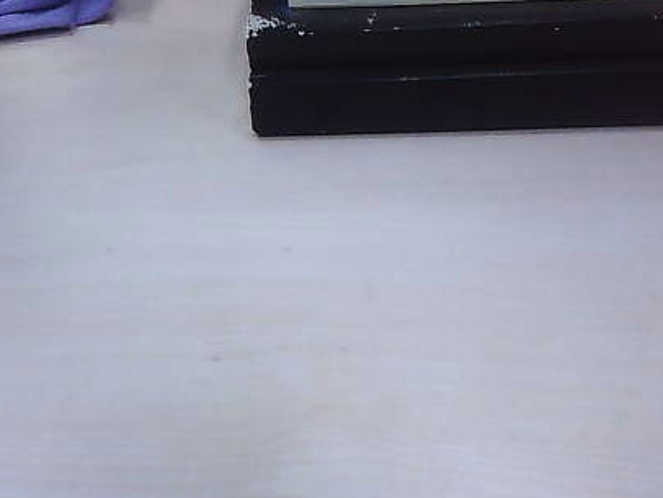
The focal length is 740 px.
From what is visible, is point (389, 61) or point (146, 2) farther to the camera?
point (146, 2)

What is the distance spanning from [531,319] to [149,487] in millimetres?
141

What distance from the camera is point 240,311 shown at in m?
0.27

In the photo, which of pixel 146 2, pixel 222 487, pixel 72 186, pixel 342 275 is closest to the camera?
pixel 222 487

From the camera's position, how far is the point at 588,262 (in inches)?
11.29

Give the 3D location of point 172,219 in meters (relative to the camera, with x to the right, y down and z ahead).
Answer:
(-0.069, -0.013, 0.317)

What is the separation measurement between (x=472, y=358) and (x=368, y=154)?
129 millimetres

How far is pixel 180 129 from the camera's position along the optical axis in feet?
1.22

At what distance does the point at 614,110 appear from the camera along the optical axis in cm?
35.2

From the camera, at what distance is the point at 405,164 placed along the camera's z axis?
13.44 inches

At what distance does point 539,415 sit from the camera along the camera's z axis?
0.23 m

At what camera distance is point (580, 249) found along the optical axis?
0.29 m

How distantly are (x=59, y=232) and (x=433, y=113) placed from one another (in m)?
0.18

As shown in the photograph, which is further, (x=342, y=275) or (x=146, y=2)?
(x=146, y=2)

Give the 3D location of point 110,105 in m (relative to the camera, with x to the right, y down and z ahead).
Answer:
(-0.119, -0.077, 0.394)

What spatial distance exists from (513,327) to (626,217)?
7.9 cm

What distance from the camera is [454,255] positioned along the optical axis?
0.958 ft

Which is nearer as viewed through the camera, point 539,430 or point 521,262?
point 539,430

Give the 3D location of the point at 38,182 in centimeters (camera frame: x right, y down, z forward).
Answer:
(-13.7, -3.1, 34.2)

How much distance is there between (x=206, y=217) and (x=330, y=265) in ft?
0.20

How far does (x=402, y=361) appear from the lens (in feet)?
0.83

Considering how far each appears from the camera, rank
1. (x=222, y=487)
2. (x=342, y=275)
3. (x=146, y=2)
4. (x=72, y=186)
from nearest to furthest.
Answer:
(x=222, y=487)
(x=342, y=275)
(x=72, y=186)
(x=146, y=2)

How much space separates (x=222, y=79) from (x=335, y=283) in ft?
0.58
